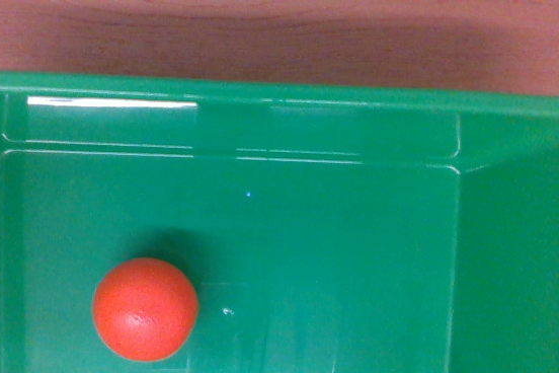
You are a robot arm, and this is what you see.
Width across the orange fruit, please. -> 0.070 metres
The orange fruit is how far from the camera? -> 0.408 metres
